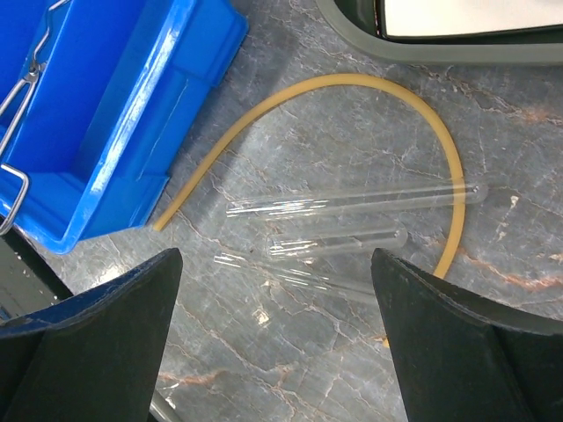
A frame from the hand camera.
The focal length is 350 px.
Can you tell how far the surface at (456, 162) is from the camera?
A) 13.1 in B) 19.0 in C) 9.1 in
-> C)
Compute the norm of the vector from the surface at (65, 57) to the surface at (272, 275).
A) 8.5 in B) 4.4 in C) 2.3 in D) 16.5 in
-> A)
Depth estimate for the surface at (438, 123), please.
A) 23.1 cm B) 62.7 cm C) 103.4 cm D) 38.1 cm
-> A)
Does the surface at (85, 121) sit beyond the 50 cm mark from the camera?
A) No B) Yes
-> A)
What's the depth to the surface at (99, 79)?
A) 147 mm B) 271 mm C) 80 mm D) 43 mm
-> B)
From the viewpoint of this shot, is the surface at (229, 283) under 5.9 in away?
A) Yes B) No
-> B)
